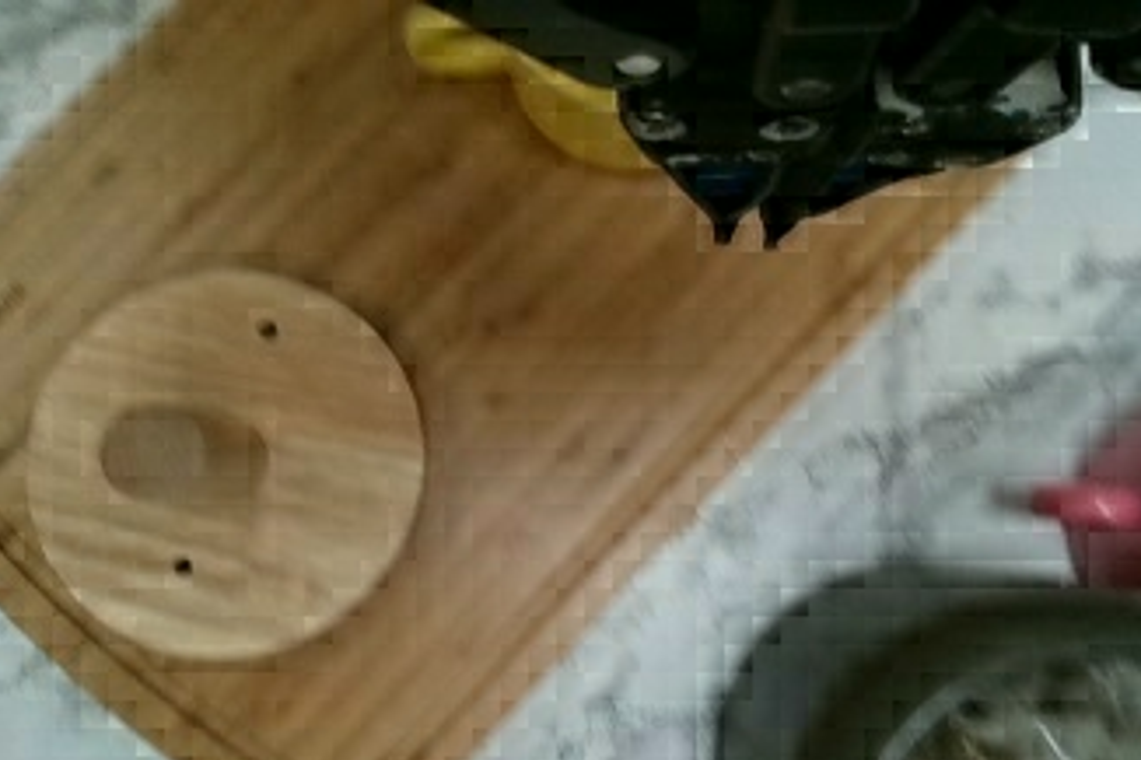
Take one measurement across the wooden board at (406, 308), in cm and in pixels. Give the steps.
True size ≈ 28.3 cm
Edges: (134, 55), (660, 543)
Size in the image = √((660 − 134)² + (543 − 55)²) = 718 px
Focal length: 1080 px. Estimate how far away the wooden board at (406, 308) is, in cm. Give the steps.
Depth = focal length × true size ÷ size in the image = 1080 × 28.3 ÷ 718 = 42.6 cm
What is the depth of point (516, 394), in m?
0.41
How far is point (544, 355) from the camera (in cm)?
41.2
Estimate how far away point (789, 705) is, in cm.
32.8
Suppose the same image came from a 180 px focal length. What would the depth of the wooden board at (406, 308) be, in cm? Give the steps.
Depth = focal length × true size ÷ size in the image = 180 × 28.3 ÷ 718 = 7.1 cm
